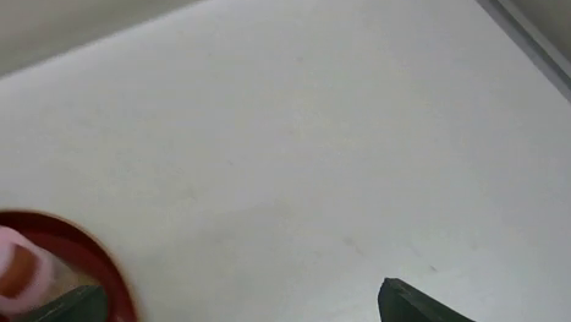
Measure the sideways offset of the metal rail seen at <548, 55> from the jaws. [centimetres] Round it. Leave out the unit. Positive means right.
Answer:
28
Report the distance the metal rail seen at <548, 55> lies ahead of the fingertips along the gripper's heading. [centimetres] Round it. Leave out the unit.
Answer:
33
